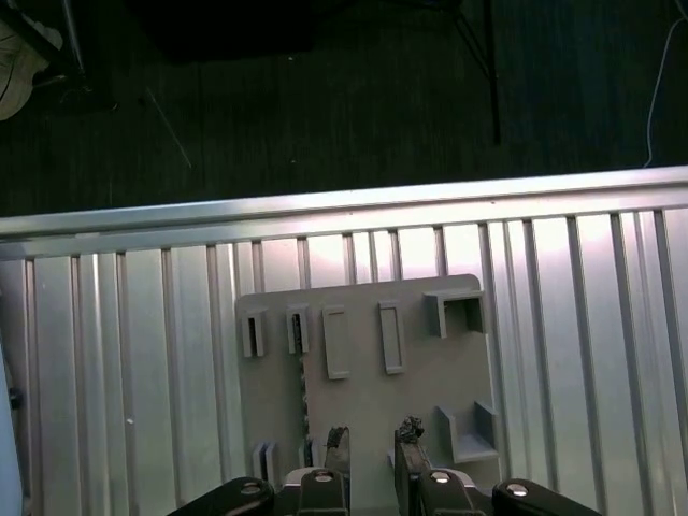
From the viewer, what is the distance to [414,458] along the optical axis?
13.0 cm

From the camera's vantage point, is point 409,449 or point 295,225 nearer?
point 409,449

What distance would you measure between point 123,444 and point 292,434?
14.6 cm

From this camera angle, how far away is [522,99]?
1223mm

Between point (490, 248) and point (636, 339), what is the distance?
0.151 meters

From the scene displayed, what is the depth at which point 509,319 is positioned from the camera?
1.217ft

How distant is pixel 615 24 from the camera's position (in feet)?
4.082

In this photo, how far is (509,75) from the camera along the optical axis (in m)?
1.229

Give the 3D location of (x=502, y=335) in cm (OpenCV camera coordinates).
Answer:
(13.9, 6.3, 37.0)

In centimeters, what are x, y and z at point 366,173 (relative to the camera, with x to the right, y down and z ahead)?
(6.6, -25.2, 119.3)

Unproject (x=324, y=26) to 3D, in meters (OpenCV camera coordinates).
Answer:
(-0.053, -0.693, 1.235)

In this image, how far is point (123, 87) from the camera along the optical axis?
1.201 meters

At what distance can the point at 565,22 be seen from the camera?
1.244m

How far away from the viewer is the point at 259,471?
34.5cm

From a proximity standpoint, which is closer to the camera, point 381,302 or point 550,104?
point 381,302

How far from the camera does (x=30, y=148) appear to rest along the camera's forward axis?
46.72 inches

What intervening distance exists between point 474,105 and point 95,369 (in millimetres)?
1175

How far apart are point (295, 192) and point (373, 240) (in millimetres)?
845

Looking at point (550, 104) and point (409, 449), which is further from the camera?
point (550, 104)

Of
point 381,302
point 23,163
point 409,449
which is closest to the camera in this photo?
point 409,449

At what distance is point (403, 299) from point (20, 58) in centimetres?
103.7

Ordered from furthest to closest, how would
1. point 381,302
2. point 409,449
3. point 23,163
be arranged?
point 23,163
point 381,302
point 409,449

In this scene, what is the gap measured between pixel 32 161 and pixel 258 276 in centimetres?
117.8
